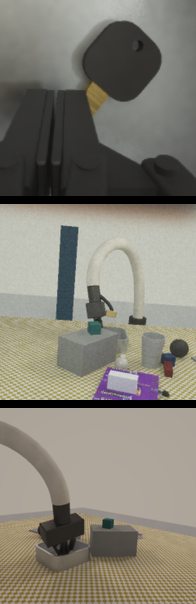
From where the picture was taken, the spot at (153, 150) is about 119 mm away.
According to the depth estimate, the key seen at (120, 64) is 103 mm from the camera.
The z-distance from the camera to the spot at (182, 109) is 119 mm.
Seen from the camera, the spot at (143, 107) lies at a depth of 114 mm.
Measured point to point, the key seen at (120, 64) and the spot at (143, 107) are 20 mm apart.
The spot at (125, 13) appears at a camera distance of 104 mm.
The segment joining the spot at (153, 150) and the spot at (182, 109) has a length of 19 mm.
